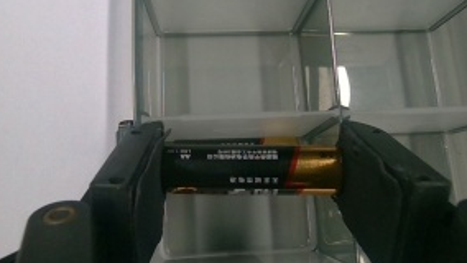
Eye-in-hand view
Does the smoky translucent plastic compartment box at 311,27 need to be pushed right or left to be horizontally centred in the photo?

Left.

When the smoky translucent plastic compartment box at 311,27 is moved to the black-and-copper cylindrical battery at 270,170, is the motion up or down in the image?

Down.

To reach where the black-and-copper cylindrical battery sits, must the smoky translucent plastic compartment box at 311,27 move closer to the camera or farther from the camera?

Closer.

Based on the image, is the black-and-copper cylindrical battery less than 21mm across?

Yes.

